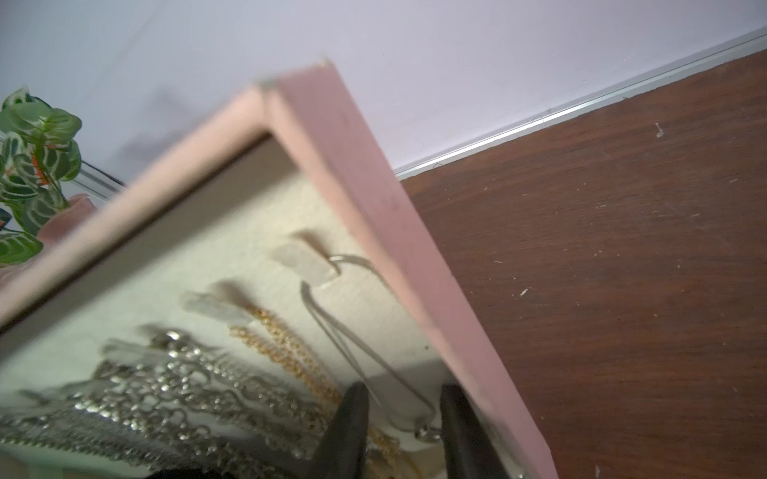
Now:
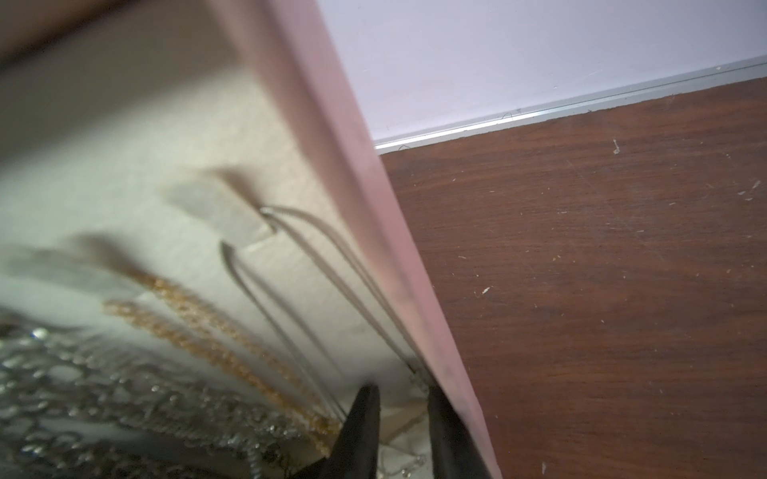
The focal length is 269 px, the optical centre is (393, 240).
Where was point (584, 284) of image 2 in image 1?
[631, 278]
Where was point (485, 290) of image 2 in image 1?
[524, 292]
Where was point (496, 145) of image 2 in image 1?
[526, 149]
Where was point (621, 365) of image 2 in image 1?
[682, 362]
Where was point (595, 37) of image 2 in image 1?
[618, 26]
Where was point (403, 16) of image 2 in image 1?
[420, 51]
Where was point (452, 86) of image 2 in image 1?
[475, 102]
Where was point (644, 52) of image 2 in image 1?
[680, 27]
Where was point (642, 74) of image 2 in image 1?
[683, 48]
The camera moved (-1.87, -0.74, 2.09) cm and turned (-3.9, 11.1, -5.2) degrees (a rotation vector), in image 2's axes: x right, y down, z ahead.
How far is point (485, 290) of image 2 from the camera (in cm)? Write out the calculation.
Same point in image 1: (524, 292)
Lens distortion: small
With the camera's turn undone = (524, 292) rotated by (3.9, -11.1, 5.2) degrees = (459, 279)
Shift in x = 459 - 485 = -26 px
Pixels from centre = 459 - 393 = 66 px
Depth = (focal length × move right - pixels from centre × move ahead) / shift = (269 × (-1.87) - 66 × 2.09) / (-26) = (-503.03 - 137.94) / (-26) = -640.97 / (-26) = 24.7 cm
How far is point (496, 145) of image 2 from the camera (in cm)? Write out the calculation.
Same point in image 1: (526, 149)
Lens distortion: small
With the camera's turn undone = (526, 149) rotated by (3.9, -11.1, 5.2) degrees = (476, 145)
Shift in x = 476 - 496 = -20 px
Pixels from centre = 476 - 393 = 83 px
Depth = (focal length × move right - pixels from centre × move ahead) / shift = (269 × (-1.87) - 83 × 2.09) / (-20) = (-503.03 - 173.47) / (-20) = -676.5 / (-20) = 33.8 cm
